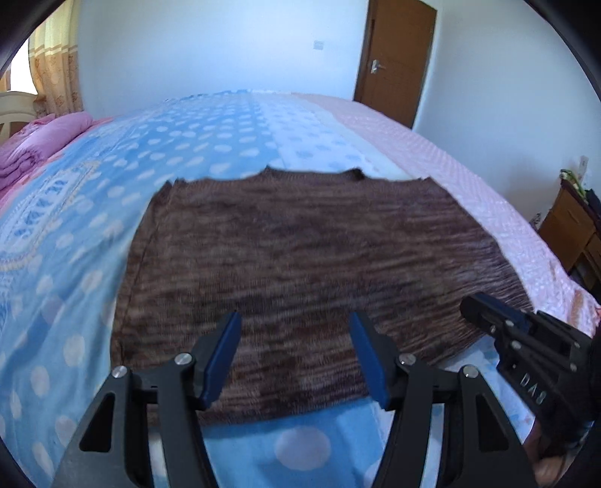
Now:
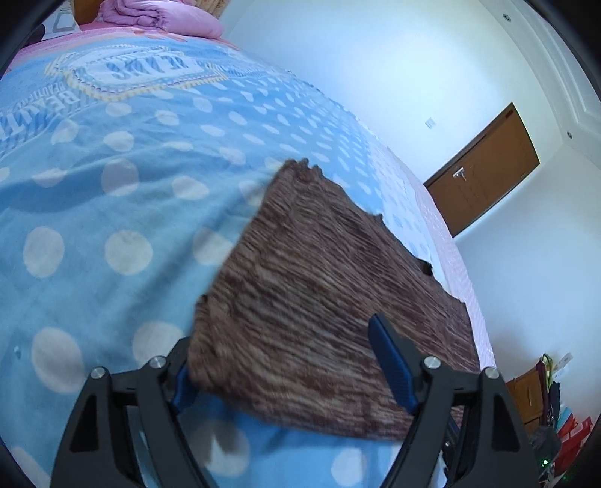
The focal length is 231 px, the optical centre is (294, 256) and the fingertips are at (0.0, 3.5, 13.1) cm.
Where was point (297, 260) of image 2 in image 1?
[157, 282]
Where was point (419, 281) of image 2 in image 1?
[338, 196]
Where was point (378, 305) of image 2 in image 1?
[266, 261]
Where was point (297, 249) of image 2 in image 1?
[158, 271]
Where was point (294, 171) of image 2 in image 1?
[153, 203]
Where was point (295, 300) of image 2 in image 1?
[162, 315]
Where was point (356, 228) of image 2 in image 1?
[222, 204]
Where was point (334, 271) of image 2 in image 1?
[199, 264]
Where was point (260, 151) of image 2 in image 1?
[136, 205]
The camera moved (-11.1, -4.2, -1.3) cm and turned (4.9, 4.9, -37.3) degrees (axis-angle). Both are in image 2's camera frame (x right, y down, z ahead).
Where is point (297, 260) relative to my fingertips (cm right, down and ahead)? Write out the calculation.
In image 1: (157, 282)
Lens distortion: too large to triangulate
Depth by eye: about 15.8 cm
Right of the camera = (x - centre x) * depth / focal length = (297 - 294) * 15.8 / 231 = 0.2 cm
Down from the camera = (y - centre y) * depth / focal length = (260 - 256) * 15.8 / 231 = 0.3 cm
Offset = (right, down, depth) - fingertips = (0.2, 0.3, 15.8) - (0.0, 3.5, 13.1) = (0.2, -3.2, 2.7) cm
Between the fingers? no
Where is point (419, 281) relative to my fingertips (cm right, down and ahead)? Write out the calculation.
In image 1: (338, 196)
Lens distortion: too large to triangulate
Depth by eye: about 27.1 cm
Right of the camera: about 16.5 cm
Down from the camera: about 3.3 cm
Offset = (right, down, depth) - fingertips = (16.5, 3.3, 27.1) - (0.0, 3.5, 13.1) = (16.5, -0.2, 14.0) cm
Between the fingers? no
